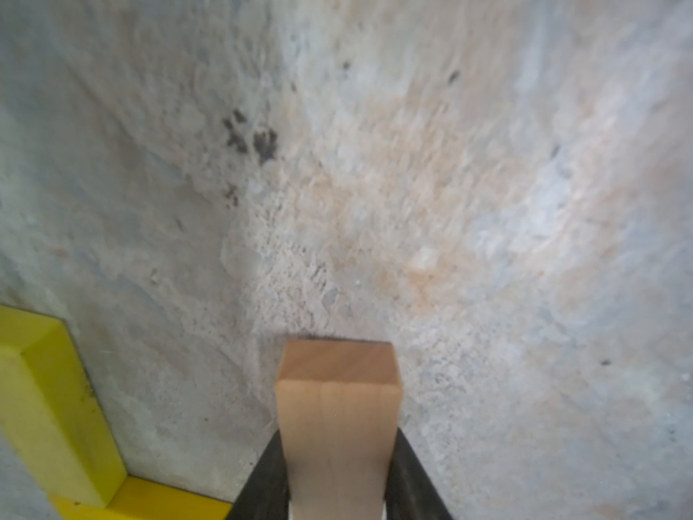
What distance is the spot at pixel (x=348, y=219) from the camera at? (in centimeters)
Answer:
About 6.0 centimeters from the camera.
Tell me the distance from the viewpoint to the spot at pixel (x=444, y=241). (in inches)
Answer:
Close to 2.3 inches.
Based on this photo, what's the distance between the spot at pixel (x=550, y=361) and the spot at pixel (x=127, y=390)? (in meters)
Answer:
Looks like 0.125 meters.
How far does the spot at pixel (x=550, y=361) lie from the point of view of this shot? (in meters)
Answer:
0.070 meters or so.
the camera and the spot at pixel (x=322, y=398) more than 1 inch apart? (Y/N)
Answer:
Y
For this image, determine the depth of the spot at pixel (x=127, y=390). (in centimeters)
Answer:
About 9.3 centimeters.
